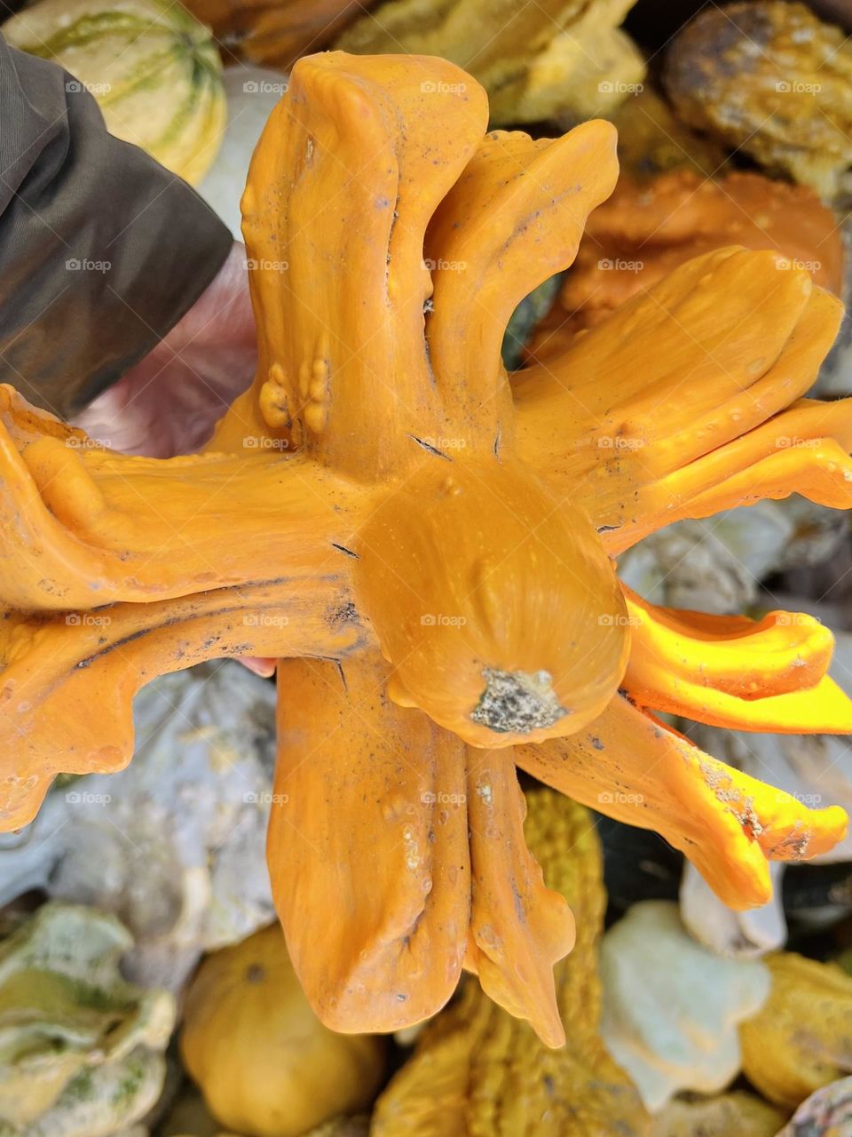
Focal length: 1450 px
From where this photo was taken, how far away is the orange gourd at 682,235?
approx. 40.2 cm
